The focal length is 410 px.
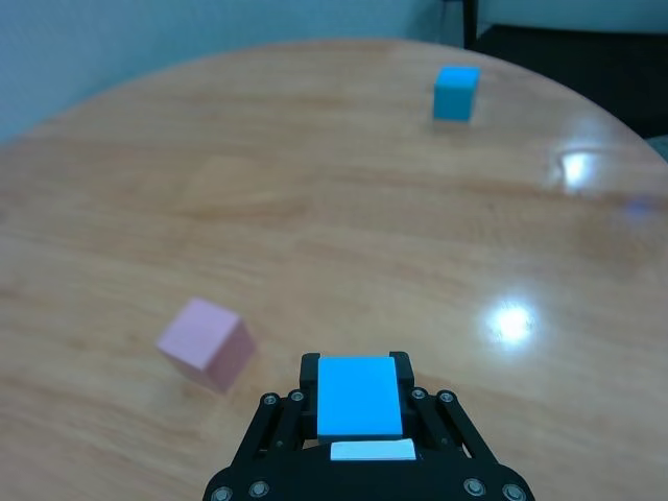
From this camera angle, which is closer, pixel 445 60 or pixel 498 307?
pixel 498 307

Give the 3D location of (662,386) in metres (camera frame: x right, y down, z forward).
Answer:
(0.145, 0.058, 0.177)

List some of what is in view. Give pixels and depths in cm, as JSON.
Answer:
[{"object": "table", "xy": [205, 343], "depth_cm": 18.6}]

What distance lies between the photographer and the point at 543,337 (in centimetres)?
19.9

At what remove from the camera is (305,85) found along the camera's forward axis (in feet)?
1.336

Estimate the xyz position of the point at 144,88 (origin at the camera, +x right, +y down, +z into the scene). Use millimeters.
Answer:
(-206, -186, 455)

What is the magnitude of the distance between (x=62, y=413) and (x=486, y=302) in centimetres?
22.6

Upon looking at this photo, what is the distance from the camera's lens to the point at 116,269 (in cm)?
27.0

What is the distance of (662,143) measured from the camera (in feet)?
4.698

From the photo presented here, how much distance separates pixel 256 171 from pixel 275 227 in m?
0.068

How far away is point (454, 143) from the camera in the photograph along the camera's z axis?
1.024 ft

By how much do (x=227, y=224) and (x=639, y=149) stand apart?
0.951ft

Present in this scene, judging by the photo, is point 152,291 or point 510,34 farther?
point 510,34

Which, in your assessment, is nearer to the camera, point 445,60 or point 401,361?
point 401,361

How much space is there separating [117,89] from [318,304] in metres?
0.396

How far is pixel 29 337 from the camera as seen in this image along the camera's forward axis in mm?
241

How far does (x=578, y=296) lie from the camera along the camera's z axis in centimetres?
21.2

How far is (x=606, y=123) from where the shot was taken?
304mm
